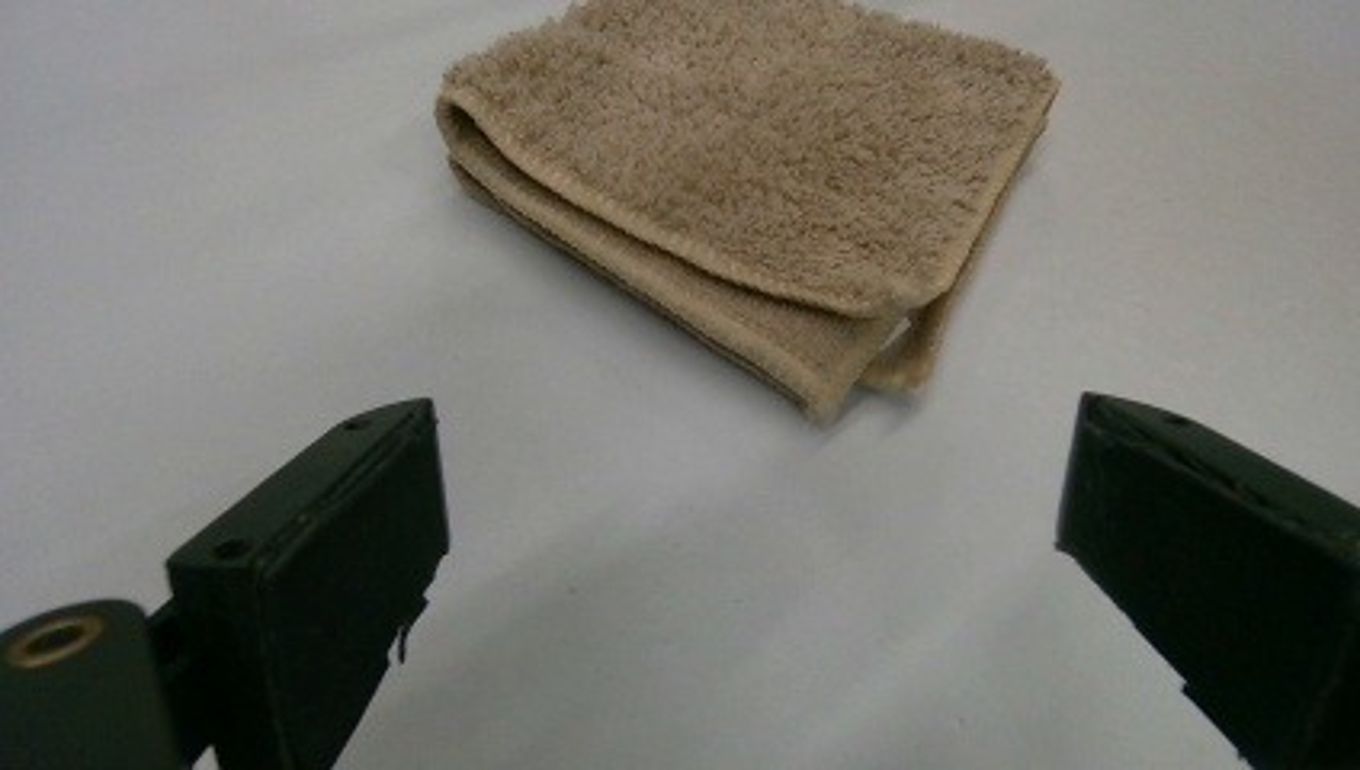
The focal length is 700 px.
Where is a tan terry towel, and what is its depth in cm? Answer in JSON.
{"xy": [758, 152], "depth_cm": 17.2}
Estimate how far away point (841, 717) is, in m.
0.12
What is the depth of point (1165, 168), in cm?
21.3
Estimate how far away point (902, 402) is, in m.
0.16
